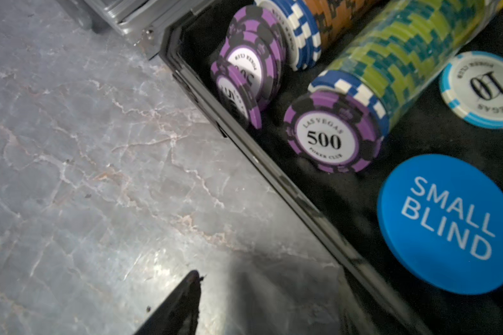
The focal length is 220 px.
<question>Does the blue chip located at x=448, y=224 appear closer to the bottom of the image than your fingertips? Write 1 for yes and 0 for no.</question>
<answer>0</answer>
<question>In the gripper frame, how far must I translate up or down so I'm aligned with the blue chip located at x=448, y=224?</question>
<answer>2.7 cm up</answer>
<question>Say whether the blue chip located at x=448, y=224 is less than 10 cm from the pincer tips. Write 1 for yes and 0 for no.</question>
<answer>1</answer>
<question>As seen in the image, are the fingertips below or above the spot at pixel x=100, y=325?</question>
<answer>above</answer>
